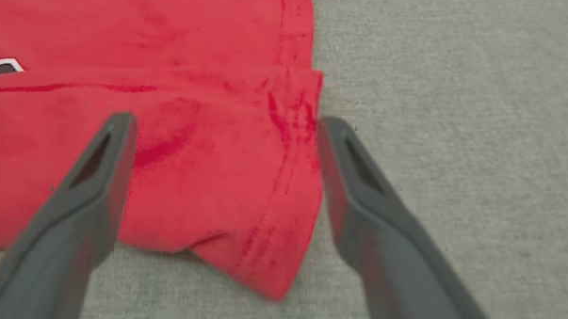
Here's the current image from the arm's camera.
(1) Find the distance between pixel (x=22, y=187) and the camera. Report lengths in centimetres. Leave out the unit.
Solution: 16.8
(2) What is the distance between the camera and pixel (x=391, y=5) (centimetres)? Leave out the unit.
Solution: 25.7
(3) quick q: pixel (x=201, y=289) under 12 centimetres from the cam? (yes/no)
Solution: no
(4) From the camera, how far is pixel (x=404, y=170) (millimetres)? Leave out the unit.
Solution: 189
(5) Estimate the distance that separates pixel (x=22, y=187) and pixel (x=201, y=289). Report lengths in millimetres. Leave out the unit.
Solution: 79
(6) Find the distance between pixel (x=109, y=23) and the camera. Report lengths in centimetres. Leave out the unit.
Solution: 24.3
